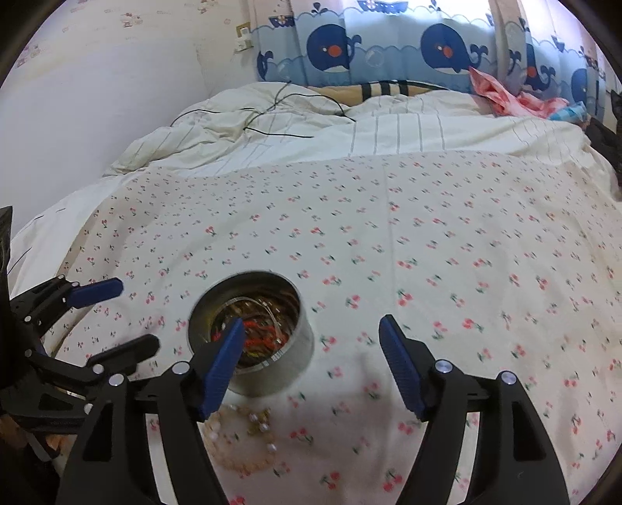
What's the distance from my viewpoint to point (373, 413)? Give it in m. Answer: Approximately 0.136 meters
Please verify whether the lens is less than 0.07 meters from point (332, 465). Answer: No
